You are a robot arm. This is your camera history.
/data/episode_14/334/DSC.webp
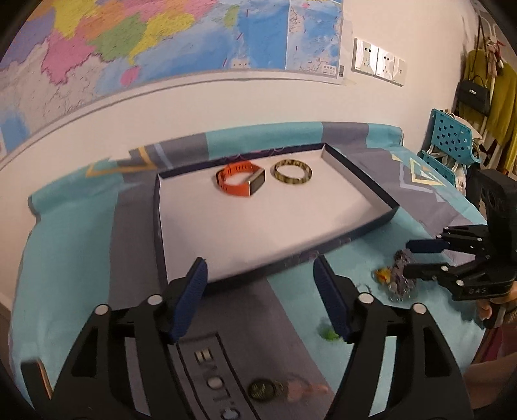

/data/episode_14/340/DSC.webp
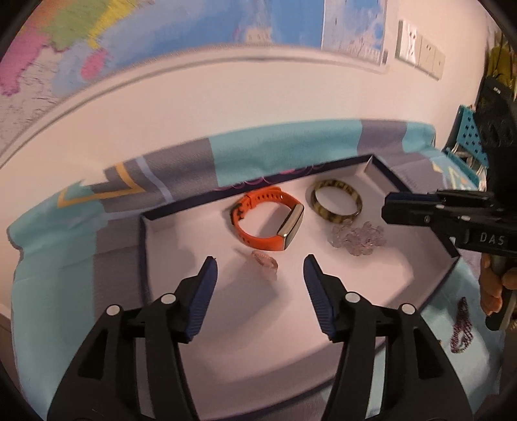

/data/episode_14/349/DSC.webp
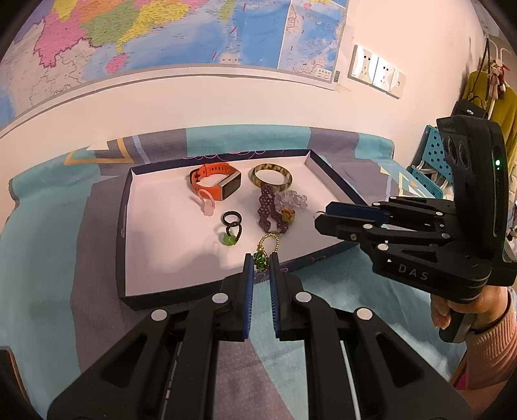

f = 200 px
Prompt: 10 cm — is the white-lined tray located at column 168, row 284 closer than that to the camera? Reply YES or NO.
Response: NO

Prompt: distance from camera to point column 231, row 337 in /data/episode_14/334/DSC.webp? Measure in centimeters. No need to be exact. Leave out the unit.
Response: 14

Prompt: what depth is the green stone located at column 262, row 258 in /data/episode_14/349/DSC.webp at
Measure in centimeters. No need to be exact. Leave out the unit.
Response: 13

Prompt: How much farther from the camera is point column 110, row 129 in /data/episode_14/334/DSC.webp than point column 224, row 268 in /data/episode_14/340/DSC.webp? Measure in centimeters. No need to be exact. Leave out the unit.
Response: 9

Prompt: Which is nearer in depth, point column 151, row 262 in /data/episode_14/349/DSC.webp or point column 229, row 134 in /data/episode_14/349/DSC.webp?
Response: point column 151, row 262 in /data/episode_14/349/DSC.webp

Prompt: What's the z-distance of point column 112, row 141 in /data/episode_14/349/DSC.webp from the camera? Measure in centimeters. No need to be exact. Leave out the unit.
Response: 25

